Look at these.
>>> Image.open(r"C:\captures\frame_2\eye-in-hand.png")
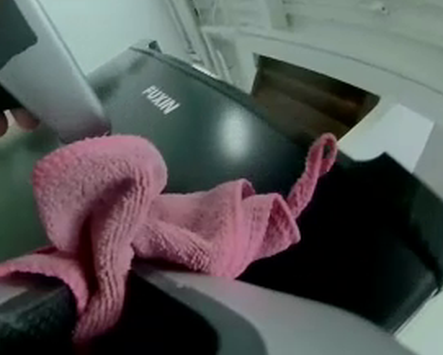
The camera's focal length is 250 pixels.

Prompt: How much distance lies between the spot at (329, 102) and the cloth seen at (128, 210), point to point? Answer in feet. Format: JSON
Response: {"estimate_ft": 8.2}

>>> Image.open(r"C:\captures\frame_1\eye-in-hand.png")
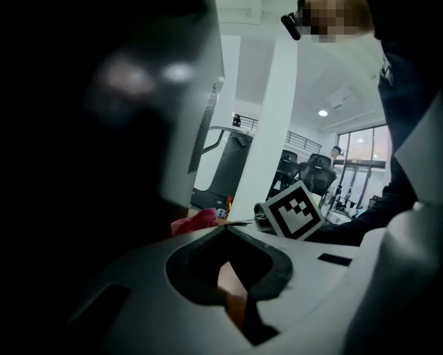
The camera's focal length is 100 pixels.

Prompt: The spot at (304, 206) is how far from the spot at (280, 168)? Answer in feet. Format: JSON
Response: {"estimate_ft": 6.0}

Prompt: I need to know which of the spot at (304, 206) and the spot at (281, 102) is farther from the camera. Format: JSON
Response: {"estimate": "spot at (281, 102)"}

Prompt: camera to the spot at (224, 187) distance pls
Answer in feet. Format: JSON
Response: {"estimate_ft": 4.0}

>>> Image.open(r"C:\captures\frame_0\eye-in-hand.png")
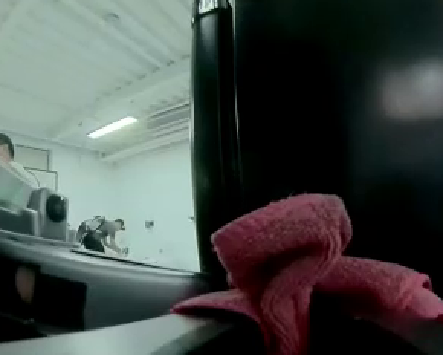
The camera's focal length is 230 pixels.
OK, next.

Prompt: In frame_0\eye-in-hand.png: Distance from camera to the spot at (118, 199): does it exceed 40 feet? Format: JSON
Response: {"estimate": false}

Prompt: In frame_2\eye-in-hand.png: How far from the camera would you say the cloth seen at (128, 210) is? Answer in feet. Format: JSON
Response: {"estimate_ft": 0.3}

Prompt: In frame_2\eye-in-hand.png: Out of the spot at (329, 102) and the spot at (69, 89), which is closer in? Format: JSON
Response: {"estimate": "spot at (69, 89)"}

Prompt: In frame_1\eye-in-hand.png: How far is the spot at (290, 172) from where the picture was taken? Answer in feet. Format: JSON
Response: {"estimate_ft": 5.2}

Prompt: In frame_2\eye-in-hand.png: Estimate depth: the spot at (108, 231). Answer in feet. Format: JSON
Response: {"estimate_ft": 0.3}

